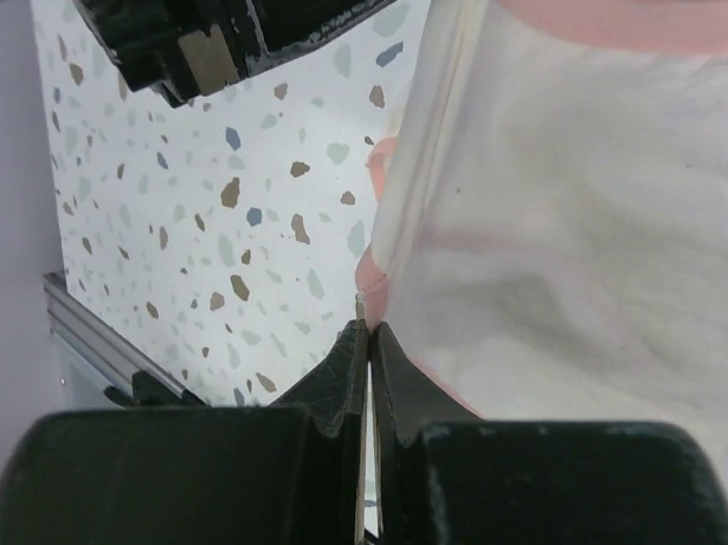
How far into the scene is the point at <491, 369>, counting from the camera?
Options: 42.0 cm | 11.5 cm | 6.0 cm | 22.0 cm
22.0 cm
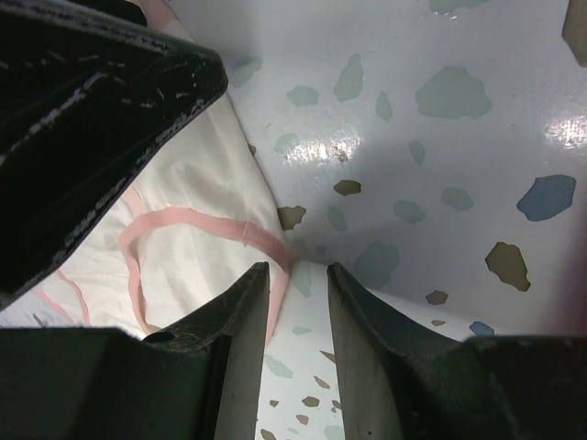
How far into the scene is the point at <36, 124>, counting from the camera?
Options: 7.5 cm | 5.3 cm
7.5 cm
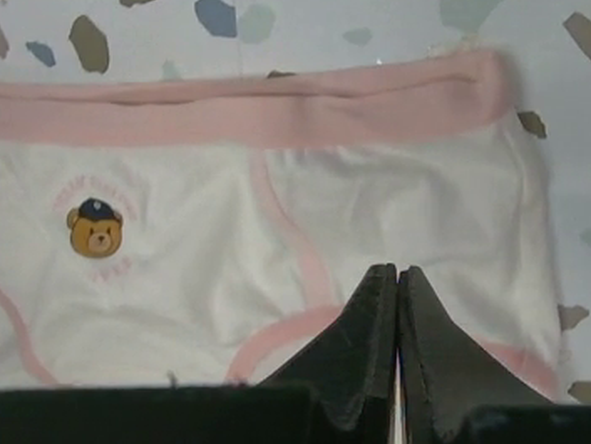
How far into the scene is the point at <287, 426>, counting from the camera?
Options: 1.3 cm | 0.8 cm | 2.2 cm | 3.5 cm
3.5 cm
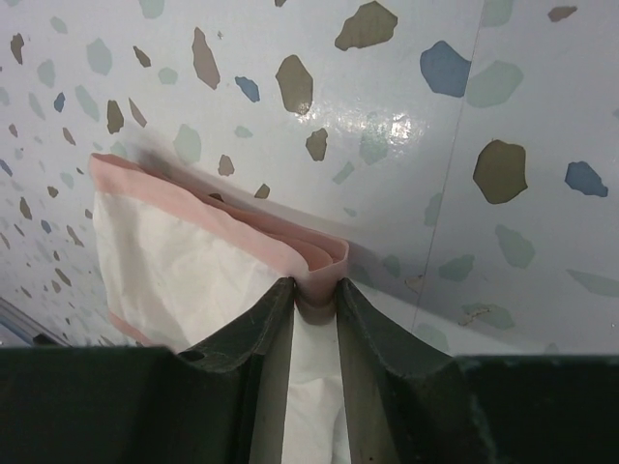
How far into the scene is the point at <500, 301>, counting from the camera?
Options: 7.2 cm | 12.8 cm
12.8 cm
